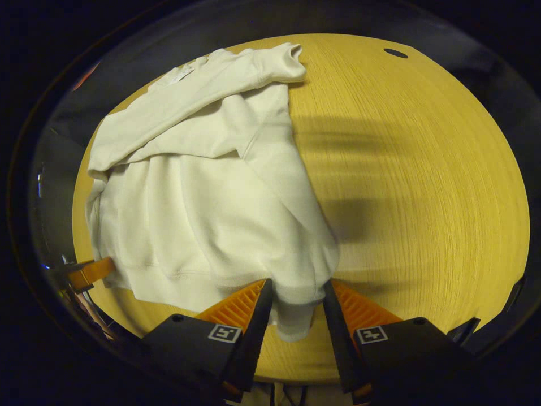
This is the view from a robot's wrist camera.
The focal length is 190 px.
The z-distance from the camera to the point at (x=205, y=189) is sixteen centimetres.
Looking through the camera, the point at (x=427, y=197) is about twelve centimetres away.
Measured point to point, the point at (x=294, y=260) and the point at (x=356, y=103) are twenty centimetres apart.
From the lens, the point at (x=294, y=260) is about thirteen centimetres away.
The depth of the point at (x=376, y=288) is twelve centimetres.
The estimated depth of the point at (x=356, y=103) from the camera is sixteen centimetres.
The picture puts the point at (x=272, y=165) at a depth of fifteen centimetres.
